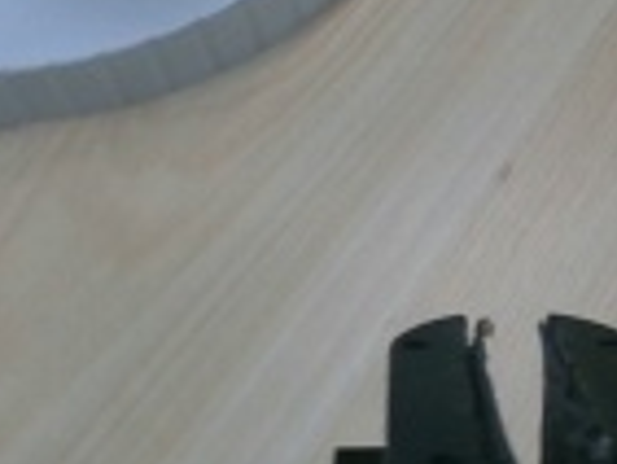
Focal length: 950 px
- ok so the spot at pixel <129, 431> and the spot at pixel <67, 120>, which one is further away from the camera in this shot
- the spot at pixel <67, 120>
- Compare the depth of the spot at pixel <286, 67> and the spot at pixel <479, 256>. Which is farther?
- the spot at pixel <286, 67>
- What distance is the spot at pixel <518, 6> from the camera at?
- 8.1 inches
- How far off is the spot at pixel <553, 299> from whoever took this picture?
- 6.6 inches
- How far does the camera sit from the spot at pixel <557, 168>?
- 7.2 inches
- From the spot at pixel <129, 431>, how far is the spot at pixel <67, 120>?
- 2.9 inches
